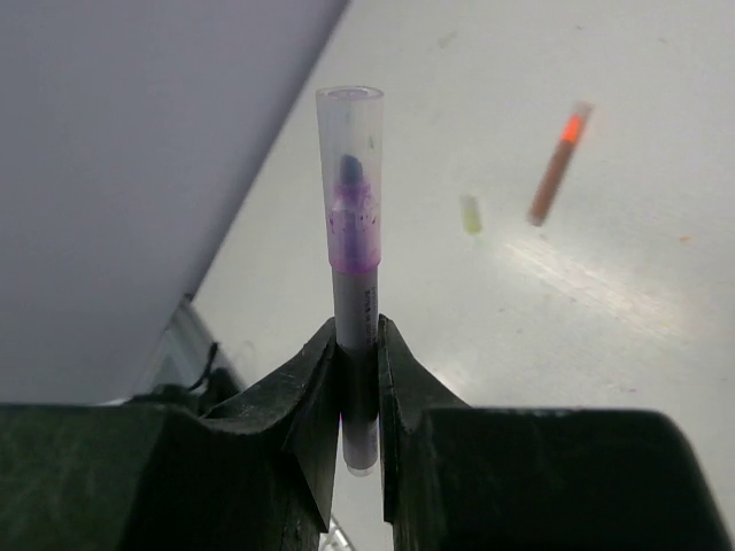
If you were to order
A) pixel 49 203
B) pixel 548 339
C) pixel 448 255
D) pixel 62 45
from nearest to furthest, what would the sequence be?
pixel 548 339, pixel 448 255, pixel 62 45, pixel 49 203

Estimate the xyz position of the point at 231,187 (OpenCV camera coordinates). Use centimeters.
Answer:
(-24.9, -14.7, 77.2)

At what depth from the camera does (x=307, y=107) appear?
28.12 inches

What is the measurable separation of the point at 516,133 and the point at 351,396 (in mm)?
398

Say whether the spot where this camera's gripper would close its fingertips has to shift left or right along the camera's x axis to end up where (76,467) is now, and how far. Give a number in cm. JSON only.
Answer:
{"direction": "left", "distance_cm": 1.6}

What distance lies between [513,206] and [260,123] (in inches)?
19.40

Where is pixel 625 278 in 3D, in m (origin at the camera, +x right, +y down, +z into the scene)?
(0.197, 0.004, 0.355)

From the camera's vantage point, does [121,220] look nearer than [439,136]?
No

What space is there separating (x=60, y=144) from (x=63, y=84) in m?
0.077

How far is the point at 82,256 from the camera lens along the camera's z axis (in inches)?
26.57

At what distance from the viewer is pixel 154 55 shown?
0.618m

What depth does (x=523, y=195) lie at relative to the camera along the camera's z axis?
0.430 m

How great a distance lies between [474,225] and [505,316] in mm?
101

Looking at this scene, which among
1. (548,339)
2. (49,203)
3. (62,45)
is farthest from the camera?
(49,203)

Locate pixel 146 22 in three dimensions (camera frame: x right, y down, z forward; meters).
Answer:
(-0.307, -0.335, 0.596)

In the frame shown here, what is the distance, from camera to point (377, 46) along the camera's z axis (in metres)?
0.638

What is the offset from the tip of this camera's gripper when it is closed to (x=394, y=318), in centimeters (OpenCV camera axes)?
(2.5, 3.1, 34.3)

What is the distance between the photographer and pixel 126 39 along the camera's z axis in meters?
0.591

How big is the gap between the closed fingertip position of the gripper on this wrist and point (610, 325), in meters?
0.279

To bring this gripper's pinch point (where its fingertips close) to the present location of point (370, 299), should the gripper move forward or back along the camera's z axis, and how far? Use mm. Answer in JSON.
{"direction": "back", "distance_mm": 36}

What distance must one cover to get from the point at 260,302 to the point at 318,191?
0.599 ft

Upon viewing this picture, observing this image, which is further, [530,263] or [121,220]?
[121,220]

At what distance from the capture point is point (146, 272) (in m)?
0.746

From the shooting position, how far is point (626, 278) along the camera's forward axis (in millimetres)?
354

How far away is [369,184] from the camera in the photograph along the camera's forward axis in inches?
3.90

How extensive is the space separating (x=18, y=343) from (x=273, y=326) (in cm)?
40.3

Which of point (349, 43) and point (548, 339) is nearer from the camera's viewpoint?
point (548, 339)
